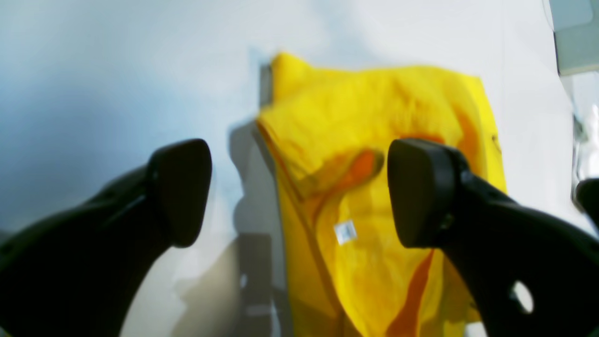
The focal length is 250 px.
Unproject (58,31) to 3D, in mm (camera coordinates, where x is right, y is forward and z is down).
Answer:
(-103, 104, -59)

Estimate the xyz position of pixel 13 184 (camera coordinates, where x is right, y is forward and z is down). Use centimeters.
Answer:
(-11.2, 9.6, 0.5)

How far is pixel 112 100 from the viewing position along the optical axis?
11.3cm

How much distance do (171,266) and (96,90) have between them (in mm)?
88

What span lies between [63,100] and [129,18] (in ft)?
0.157

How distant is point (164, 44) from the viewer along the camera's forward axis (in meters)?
0.124

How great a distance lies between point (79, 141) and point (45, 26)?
0.049 m

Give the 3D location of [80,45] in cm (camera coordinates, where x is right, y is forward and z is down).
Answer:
(-9.6, 10.8, -5.4)

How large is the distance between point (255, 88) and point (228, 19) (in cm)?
4.0

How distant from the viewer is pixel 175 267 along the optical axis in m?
0.127

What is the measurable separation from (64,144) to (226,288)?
102 mm

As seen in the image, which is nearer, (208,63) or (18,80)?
(18,80)

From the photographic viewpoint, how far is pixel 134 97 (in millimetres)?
117

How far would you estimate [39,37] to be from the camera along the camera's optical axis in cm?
10.1

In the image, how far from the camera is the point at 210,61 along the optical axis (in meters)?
0.137

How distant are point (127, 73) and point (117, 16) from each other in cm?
2.7

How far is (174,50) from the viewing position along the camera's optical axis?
12.7 cm

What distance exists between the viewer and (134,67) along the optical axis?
0.385 ft

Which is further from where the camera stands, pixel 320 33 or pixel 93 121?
pixel 320 33

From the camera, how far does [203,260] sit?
0.137 m
